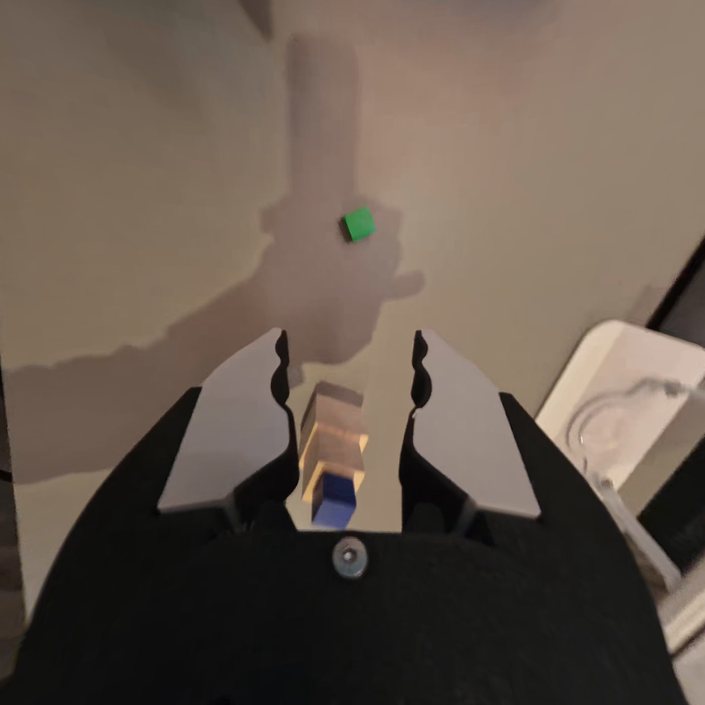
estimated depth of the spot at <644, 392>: 327 millimeters
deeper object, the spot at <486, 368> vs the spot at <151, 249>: The spot at <486, 368>
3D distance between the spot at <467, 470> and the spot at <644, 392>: 395 millimeters
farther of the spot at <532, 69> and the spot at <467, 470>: The spot at <532, 69>
